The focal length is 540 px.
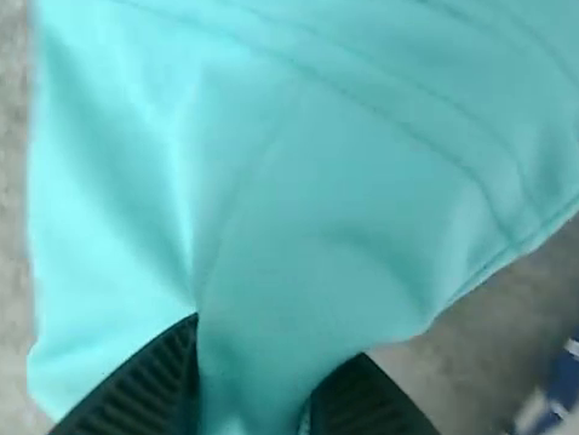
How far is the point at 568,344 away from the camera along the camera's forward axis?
0.627ft

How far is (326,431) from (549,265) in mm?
119

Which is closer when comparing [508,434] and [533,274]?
[533,274]

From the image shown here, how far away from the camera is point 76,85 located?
0.148 metres

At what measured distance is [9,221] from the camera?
17.9cm

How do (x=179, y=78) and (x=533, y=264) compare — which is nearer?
(x=179, y=78)

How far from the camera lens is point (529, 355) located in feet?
0.635

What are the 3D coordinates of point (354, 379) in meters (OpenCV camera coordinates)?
(0.013, 0.032, 0.106)

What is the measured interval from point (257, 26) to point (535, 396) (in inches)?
6.43

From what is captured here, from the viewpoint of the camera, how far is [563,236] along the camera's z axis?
0.175 metres

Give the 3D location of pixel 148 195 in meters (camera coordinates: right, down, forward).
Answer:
(-0.038, -0.006, 0.149)

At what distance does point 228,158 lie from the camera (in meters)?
0.142

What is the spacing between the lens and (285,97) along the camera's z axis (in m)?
0.140

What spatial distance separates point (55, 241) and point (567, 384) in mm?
174

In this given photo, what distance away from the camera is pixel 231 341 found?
122 millimetres

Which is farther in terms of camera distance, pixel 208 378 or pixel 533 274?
pixel 533 274

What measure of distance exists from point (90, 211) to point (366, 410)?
99 millimetres

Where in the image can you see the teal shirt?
(291, 190)
